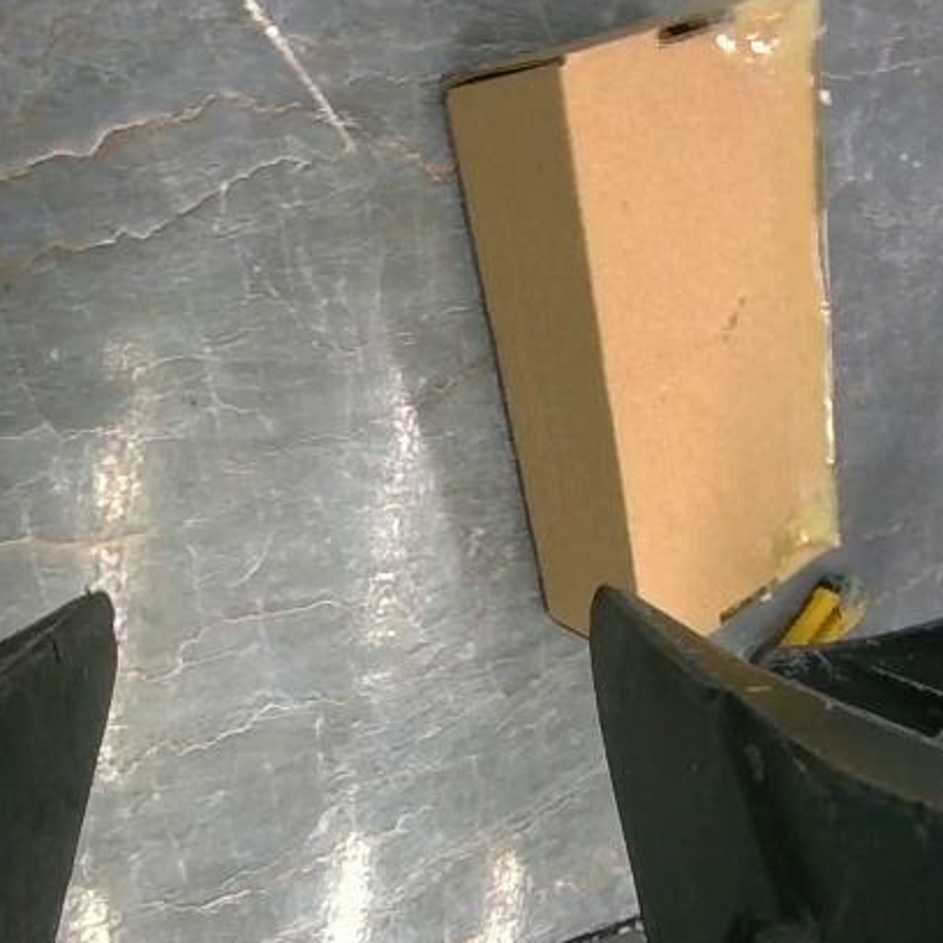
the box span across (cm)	10.4
